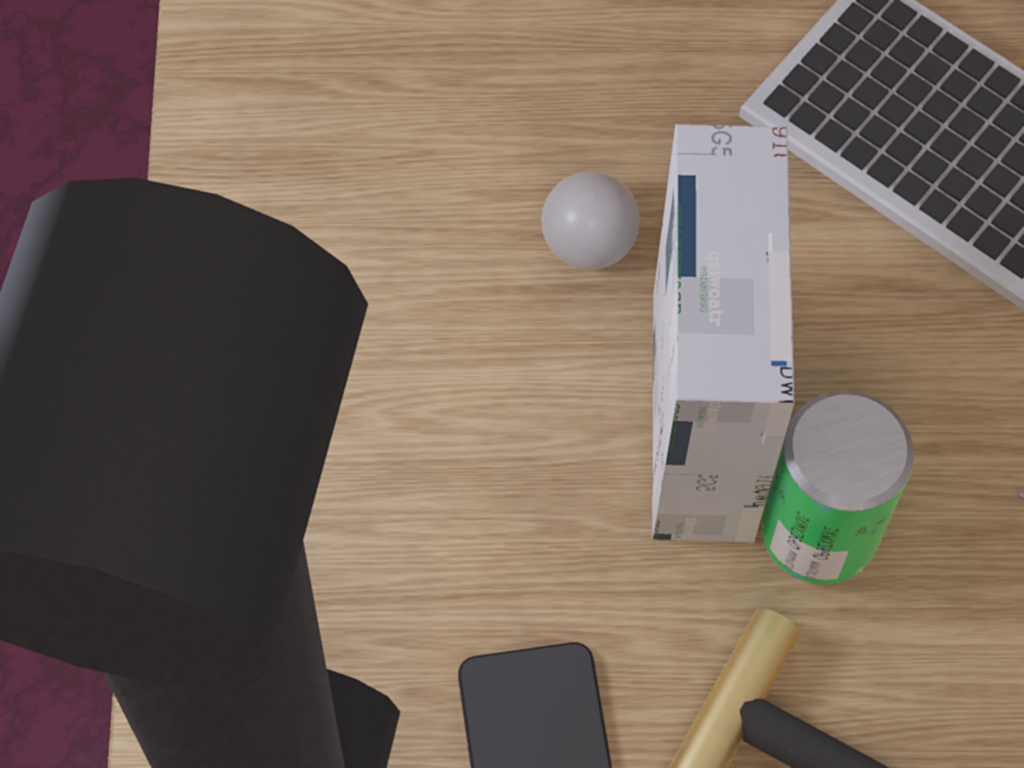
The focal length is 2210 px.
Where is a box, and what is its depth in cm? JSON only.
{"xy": [721, 332], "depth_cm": 106.6}
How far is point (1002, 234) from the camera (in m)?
1.288
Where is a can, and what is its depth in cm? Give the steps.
Location: (835, 486)
Endpoints: (775, 470), (895, 505)
Size in pixels = √((895 - 775)² + (505 - 470)²) = 125 px
Actual size ≈ 6.3 cm
Depth = focal length × actual size / size in pixels = 2210 × 6.3 / 125 = 111.4 cm
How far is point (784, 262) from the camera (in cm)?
108.1
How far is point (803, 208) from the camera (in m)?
1.314
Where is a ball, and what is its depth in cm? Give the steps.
Location: (590, 220)
Endpoints: (568, 177), (611, 263)
Size in pixels = √((611 - 568)² + (263 - 177)²) = 96 px
Actual size ≈ 5.5 cm
Depth = focal length × actual size / size in pixels = 2210 × 5.5 / 96 = 126.6 cm
